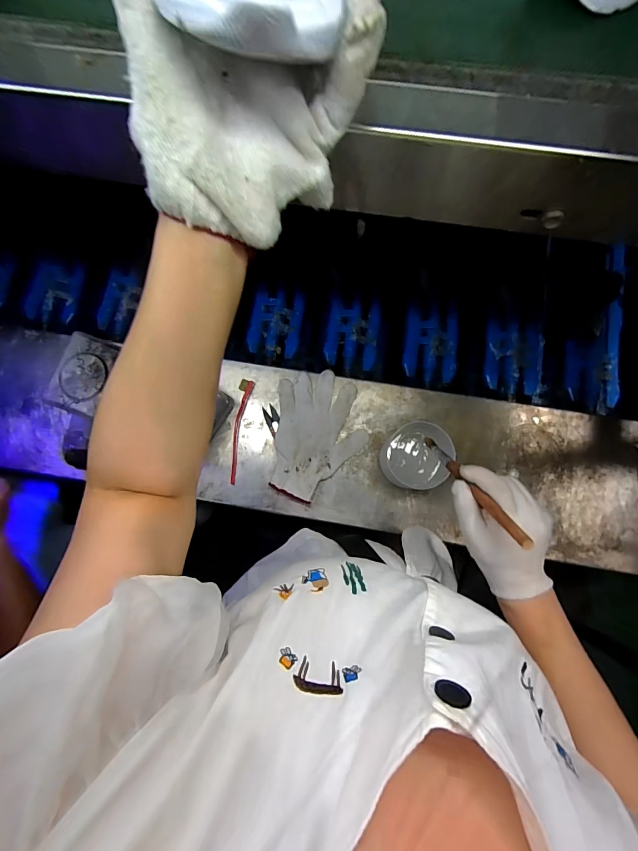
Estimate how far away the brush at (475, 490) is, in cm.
36.9
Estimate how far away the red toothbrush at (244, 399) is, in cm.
58.7
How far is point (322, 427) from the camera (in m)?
0.573
